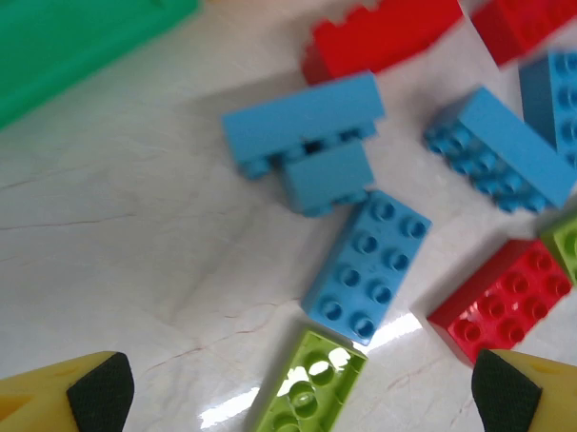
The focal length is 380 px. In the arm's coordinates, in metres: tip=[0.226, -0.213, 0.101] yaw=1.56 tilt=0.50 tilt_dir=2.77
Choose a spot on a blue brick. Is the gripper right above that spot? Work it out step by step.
Blue brick: pixel (349, 297)
Going straight down, the gripper lands at: (267, 307)
Error right in the image ≈ 0.034 m
Error up in the image ≈ 0.006 m
Image right, in the arm's axes = (cos(yaw), sin(yaw)) = (cos(1.56), sin(1.56)) = (0.011, 1.000)
Image up, in the arm's axes = (-sin(yaw), cos(yaw)) = (-1.000, 0.011)
Move = error right × image right + error up × image up = 0.034 × (0.011, 1.000) + 0.006 × (-1.000, 0.011) = (-0.006, 0.034) m
Target = tip + move = (0.226, -0.213) + (-0.006, 0.034) = (0.220, -0.179) m
Length of the move = √((-0.006)² + 0.034²) = 0.035 m
Lined up (within 0.02 m)? 0.035 ≥ 0.02, so no
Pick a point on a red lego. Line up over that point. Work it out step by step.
Red lego: pixel (512, 290)
Going straight down, the gripper lands at: (267, 307)
Error right in the image ≈ 0.113 m
Error up in the image ≈ 0.007 m
Image right, in the arm's axes = (cos(yaw), sin(yaw)) = (cos(1.56), sin(1.56)) = (0.011, 1.000)
Image up, in the arm's axes = (-sin(yaw), cos(yaw)) = (-1.000, 0.011)
Move = error right × image right + error up × image up = 0.113 × (0.011, 1.000) + 0.007 × (-1.000, 0.011) = (-0.006, 0.113) m
Target = tip + move = (0.226, -0.213) + (-0.006, 0.113) = (0.220, -0.100) m
Length of the move = √((-0.006)² + 0.113²) = 0.113 m
Lined up to begin with (within 0.02 m)? 0.113 ≥ 0.02, so no
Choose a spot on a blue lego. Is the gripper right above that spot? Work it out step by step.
Blue lego: pixel (486, 143)
Going straight down, the gripper lands at: (267, 307)
Error right in the image ≈ 0.090 m
Error up in the image ≈ 0.072 m
Image right, in the arm's axes = (cos(yaw), sin(yaw)) = (cos(1.56), sin(1.56)) = (0.011, 1.000)
Image up, in the arm's axes = (-sin(yaw), cos(yaw)) = (-1.000, 0.011)
Move = error right × image right + error up × image up = 0.090 × (0.011, 1.000) + 0.072 × (-1.000, 0.011) = (-0.071, 0.091) m
Target = tip + move = (0.226, -0.213) + (-0.071, 0.091) = (0.155, -0.122) m
Length of the move = √((-0.071)² + 0.091²) = 0.115 m
Lined up (within 0.02 m)? 0.115 ≥ 0.02, so no
